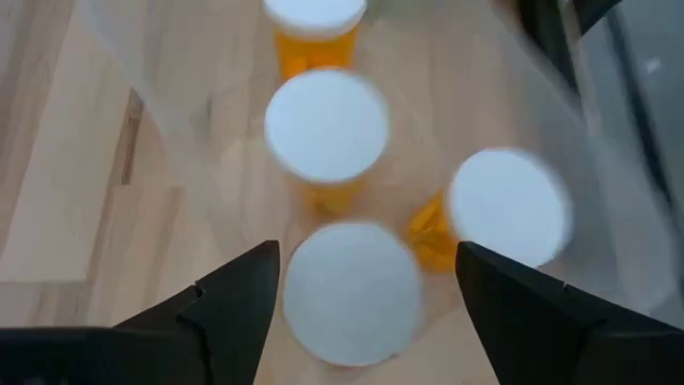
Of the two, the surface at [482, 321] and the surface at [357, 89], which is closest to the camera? The surface at [482, 321].
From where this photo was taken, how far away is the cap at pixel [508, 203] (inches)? 4.8 in.
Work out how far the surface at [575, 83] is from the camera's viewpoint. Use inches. 8.5 in.
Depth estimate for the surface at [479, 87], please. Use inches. 8.7 in.
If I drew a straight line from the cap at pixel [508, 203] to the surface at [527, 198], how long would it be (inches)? 0.3 in.
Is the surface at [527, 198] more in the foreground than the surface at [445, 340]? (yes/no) Yes.
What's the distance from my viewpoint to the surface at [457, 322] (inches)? 7.0 in.
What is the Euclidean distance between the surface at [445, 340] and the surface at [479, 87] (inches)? 6.1 in.
